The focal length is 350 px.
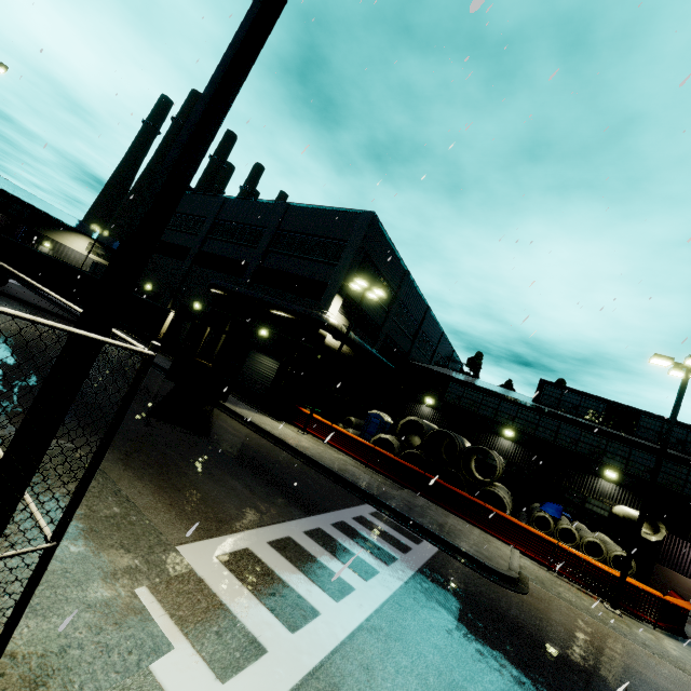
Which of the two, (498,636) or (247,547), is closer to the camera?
(247,547)

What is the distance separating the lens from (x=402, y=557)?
31.3ft

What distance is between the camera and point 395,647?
5.78 m

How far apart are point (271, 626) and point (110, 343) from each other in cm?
487

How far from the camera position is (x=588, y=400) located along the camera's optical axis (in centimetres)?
2548

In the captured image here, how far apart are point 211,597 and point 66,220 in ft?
203

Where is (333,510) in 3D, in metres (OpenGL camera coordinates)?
(-0.39, -5.15, -10.80)

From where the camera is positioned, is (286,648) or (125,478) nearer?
(286,648)

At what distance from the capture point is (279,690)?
13.5 ft

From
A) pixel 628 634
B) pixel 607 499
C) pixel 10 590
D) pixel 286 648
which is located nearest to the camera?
pixel 10 590

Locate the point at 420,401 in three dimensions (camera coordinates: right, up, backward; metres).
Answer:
(6.03, -4.47, -27.75)

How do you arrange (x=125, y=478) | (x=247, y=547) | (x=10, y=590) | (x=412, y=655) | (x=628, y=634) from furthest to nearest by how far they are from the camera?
(x=628, y=634) > (x=125, y=478) > (x=247, y=547) > (x=412, y=655) > (x=10, y=590)

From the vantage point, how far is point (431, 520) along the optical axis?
1355 cm

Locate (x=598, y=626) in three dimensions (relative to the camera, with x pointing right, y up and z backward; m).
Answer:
(8.03, -8.92, -10.95)

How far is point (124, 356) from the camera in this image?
20781mm

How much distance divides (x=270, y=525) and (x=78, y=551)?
161 inches

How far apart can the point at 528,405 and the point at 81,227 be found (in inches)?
2520

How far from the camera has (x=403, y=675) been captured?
5230 millimetres

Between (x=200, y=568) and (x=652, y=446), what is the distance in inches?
1019

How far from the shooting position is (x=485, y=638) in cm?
729

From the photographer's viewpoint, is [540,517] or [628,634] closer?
[628,634]

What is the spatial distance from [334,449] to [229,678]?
16.4 metres

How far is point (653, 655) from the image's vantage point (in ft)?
34.6
